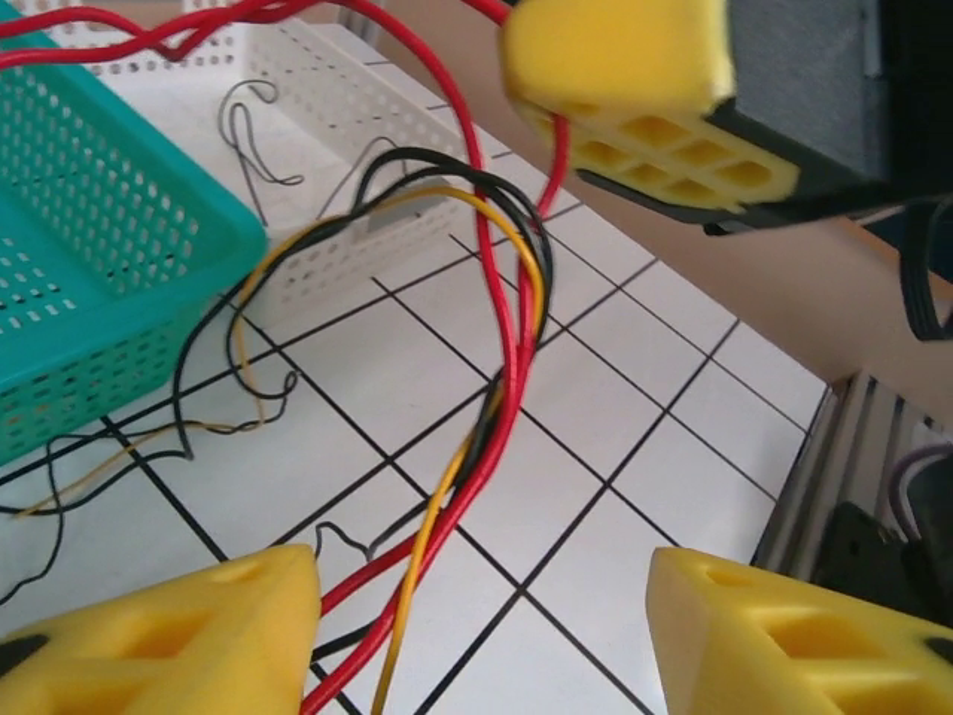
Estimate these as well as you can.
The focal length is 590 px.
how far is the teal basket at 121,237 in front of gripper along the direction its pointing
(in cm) ~24.3 centimetres
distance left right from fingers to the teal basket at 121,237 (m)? left: 0.194 metres
